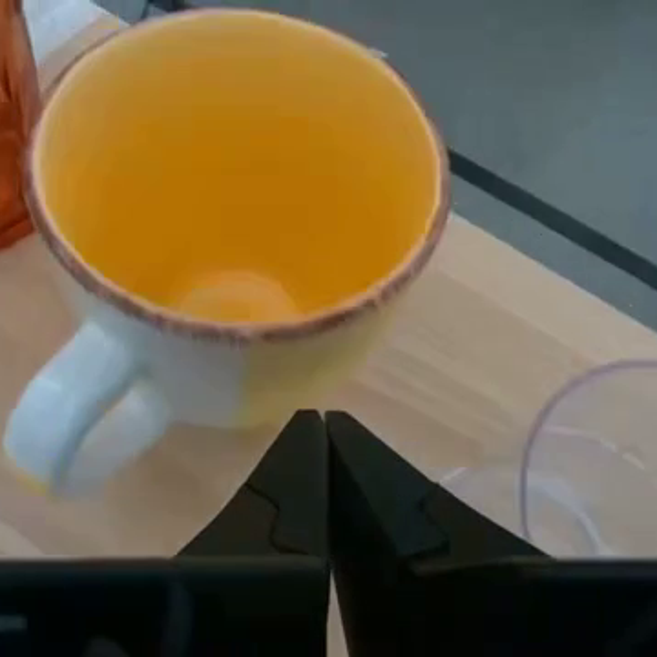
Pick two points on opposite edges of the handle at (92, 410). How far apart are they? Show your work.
Real size ≈ 3.0 cm
Edge pixels: (31, 475), (135, 366)
Apparent size = √((135 - 31)² + (475 - 366)²) = 151 px
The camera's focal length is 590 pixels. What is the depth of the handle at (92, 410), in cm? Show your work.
Distance from the camera = focal length · real size / apparent size = 590 · 3.0 / 151 = 11.7 cm
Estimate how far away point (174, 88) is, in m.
0.139
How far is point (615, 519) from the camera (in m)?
0.196
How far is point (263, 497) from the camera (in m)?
0.071
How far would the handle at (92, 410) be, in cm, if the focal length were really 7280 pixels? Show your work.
Distance from the camera = focal length · real size / apparent size = 7280 · 3.0 / 151 = 144.6 cm
